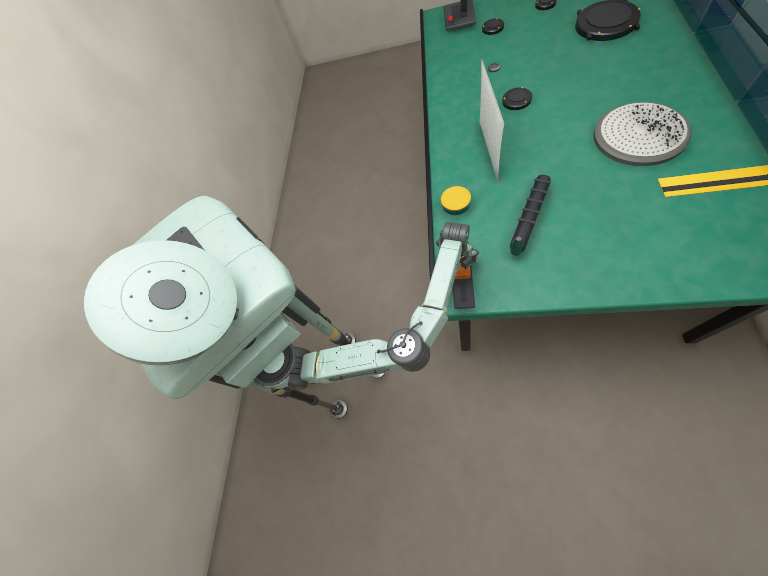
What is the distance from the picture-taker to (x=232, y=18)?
2203 millimetres

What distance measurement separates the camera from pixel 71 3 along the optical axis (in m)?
1.237

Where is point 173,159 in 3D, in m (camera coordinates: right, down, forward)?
(-1.025, -0.626, 1.644)

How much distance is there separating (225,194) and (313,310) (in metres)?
1.324

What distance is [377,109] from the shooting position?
2817 millimetres

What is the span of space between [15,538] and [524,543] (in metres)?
1.764

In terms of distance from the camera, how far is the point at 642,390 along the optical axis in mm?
1570

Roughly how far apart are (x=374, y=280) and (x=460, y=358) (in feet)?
2.338

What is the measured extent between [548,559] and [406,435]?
75.0cm

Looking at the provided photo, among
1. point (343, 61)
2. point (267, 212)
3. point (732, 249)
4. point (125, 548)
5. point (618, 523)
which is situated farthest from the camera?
point (343, 61)

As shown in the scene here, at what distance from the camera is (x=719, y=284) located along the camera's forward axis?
1010mm

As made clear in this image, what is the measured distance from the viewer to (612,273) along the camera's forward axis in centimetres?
109.4

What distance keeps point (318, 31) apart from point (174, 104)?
1.999 meters

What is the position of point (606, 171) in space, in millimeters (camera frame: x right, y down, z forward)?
(827, -433, 1255)

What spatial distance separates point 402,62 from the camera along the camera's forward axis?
118.38 inches

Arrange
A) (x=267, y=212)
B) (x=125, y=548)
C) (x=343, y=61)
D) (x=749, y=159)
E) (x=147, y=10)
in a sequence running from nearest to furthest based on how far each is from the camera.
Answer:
(x=749, y=159), (x=125, y=548), (x=147, y=10), (x=267, y=212), (x=343, y=61)

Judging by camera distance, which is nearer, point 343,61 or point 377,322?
point 377,322

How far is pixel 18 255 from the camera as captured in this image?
1.033 m

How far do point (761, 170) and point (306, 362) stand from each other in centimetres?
159.7

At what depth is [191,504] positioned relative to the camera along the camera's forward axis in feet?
5.237

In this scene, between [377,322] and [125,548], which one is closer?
[125,548]

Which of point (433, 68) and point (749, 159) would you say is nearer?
point (749, 159)

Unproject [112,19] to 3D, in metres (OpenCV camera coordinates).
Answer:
(-1.117, -1.104, 1.389)
